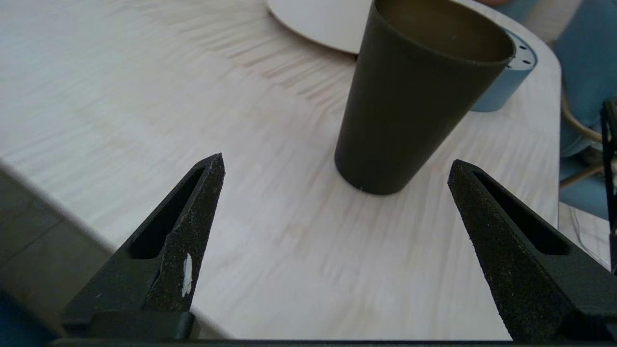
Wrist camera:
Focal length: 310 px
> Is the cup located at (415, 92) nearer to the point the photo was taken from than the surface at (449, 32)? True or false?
true
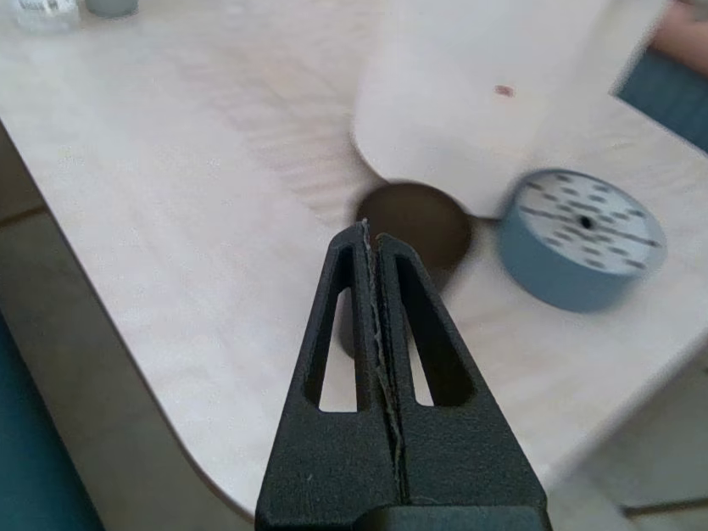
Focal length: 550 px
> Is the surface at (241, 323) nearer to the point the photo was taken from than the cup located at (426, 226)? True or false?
false
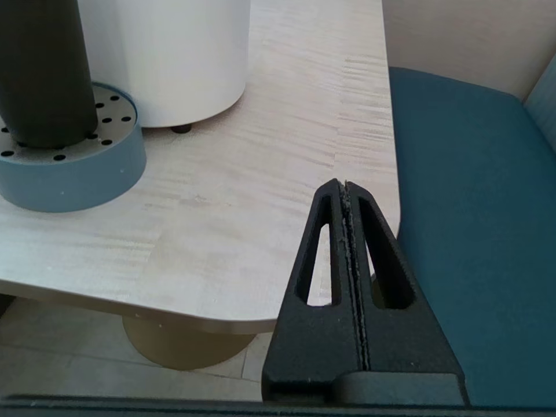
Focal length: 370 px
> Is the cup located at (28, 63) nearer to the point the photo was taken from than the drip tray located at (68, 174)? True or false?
true
